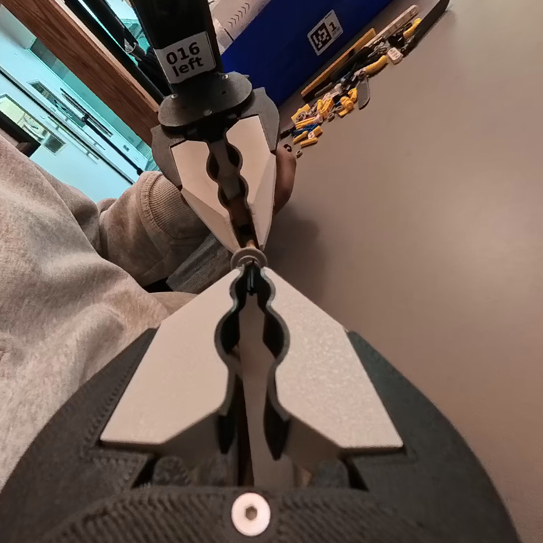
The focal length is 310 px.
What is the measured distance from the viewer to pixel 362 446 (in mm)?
62

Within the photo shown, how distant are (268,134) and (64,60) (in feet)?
6.15

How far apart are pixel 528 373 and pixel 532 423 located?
18 mm

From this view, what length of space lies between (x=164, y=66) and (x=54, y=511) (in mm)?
266

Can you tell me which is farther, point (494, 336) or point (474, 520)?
point (494, 336)

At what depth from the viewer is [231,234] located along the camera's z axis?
0.18 metres

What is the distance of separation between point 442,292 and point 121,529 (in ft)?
0.52

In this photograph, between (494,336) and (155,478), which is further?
(494,336)

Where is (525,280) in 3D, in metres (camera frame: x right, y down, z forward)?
(0.106, 0.004, 0.139)

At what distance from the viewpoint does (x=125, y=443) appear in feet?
0.20

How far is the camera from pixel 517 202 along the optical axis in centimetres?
16.3

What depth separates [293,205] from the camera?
300 millimetres

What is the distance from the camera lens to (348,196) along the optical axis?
0.25 meters

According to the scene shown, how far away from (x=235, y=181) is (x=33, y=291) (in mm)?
167

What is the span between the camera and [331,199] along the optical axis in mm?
266

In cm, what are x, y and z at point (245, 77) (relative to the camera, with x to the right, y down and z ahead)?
(-2.0, -14.2, 24.4)

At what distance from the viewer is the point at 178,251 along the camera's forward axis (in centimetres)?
37.7

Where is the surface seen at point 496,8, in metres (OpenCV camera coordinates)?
(0.176, -0.206, 0.278)

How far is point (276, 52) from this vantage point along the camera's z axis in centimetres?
45.5

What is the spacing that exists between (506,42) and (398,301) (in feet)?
0.70
